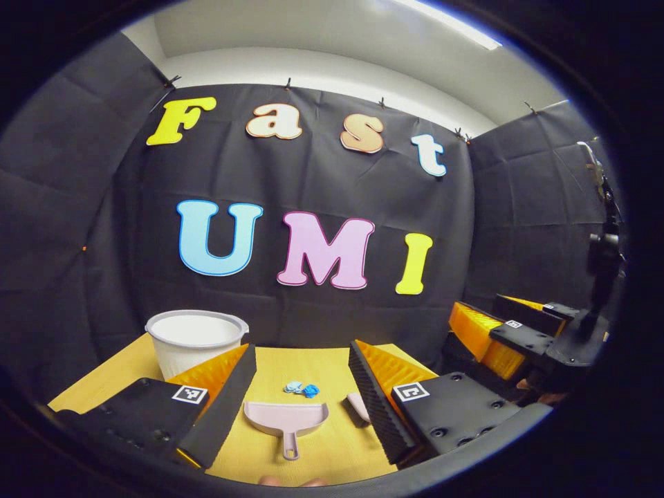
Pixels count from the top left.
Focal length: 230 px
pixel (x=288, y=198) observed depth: 31.6 in
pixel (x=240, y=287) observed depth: 29.0 in
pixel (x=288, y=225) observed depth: 31.4 in
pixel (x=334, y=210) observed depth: 33.8 in
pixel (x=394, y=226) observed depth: 37.1 in
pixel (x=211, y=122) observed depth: 27.7 in
